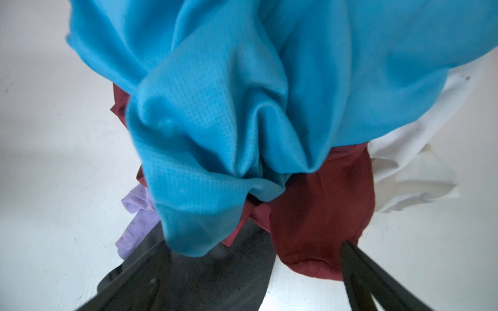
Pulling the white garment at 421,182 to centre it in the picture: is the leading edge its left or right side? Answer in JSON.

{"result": "left"}

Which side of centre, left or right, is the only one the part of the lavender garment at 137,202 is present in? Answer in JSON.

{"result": "left"}

